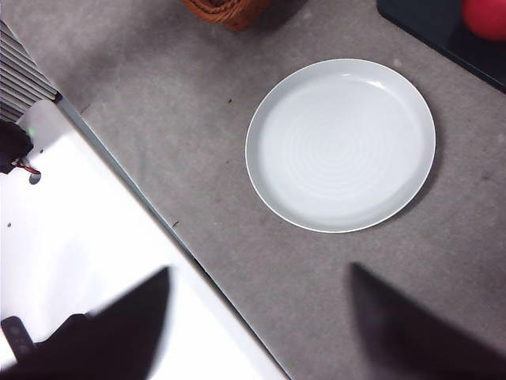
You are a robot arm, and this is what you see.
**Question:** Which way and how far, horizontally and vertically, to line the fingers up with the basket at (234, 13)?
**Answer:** 0.027 metres to the left / 0.109 metres up.

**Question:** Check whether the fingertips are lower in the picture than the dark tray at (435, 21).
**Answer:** Yes.

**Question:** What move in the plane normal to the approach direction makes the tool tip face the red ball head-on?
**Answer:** 0.199 metres to the right / 0.101 metres up.

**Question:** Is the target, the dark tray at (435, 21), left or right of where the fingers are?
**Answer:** Right.

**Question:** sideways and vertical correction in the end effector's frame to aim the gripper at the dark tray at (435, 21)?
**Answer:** 0.184 metres to the right / 0.100 metres up.

